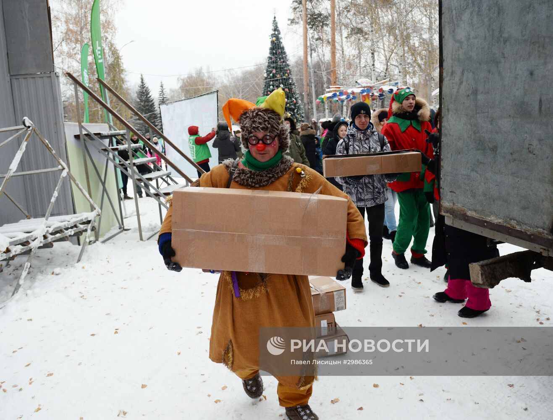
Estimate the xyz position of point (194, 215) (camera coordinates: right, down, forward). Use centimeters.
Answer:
(-41, 3, 213)

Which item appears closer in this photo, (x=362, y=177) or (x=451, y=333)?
(x=451, y=333)

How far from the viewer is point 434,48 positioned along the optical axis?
68.4 ft

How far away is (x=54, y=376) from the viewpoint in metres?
3.19

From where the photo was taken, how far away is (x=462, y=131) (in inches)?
93.2

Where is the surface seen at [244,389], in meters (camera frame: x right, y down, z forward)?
(-0.21, 1.18, 2.80)

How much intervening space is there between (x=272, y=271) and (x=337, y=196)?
559 mm

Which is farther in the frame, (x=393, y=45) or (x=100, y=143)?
(x=393, y=45)

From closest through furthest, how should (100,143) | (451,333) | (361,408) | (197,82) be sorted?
(361,408) < (451,333) < (100,143) < (197,82)

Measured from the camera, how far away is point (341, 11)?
2345 centimetres

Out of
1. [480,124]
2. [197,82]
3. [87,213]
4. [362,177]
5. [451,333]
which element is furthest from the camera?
[197,82]

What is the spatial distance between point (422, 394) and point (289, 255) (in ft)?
4.87

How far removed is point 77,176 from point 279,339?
562 centimetres

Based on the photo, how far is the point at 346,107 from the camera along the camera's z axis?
26.8m

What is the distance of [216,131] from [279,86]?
9947mm

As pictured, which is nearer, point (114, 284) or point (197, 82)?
point (114, 284)

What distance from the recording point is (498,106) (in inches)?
81.5

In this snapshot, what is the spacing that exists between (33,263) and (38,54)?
2.96 metres

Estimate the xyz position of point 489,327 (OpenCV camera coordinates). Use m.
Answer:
(1.78, 0.98, 3.56)

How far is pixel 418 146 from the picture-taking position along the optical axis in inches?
190

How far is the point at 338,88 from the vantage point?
49.6 feet

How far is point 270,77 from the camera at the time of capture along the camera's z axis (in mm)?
20188

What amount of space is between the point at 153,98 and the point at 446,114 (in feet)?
146
